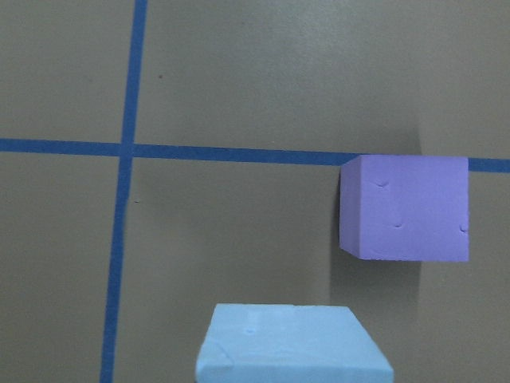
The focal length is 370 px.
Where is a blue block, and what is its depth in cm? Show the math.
Position in the image: (256, 343)
Endpoints: (203, 343), (374, 343)
Span in the image = 374 − 203 = 171 px
Actual span ≈ 5.9 cm
Depth = focal length × actual span / span in the image = 370 × 5.9 / 171 = 12.8 cm
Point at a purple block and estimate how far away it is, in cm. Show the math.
Position in the image: (404, 203)
Endpoints: (403, 259), (405, 156)
Span in the image = √((405 − 403)² + (259 − 156)²) = 103 px
Actual span ≈ 5.9 cm
Depth = focal length × actual span / span in the image = 370 × 5.9 / 103 = 21.2 cm
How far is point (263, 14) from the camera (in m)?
0.279
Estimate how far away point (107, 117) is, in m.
0.277
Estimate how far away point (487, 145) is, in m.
0.269
